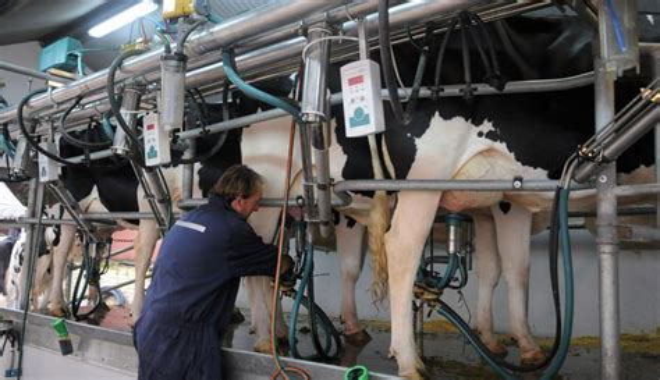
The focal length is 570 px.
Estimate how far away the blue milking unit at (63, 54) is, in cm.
337.4
